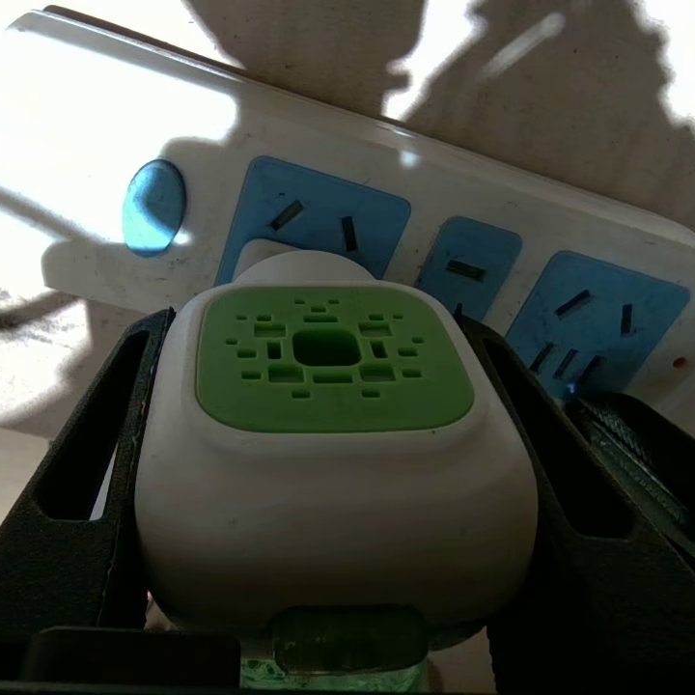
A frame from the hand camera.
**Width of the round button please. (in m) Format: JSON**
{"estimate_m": 0.013}

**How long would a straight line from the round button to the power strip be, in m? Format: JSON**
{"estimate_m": 0.018}

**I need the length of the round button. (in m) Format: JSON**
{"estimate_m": 0.021}

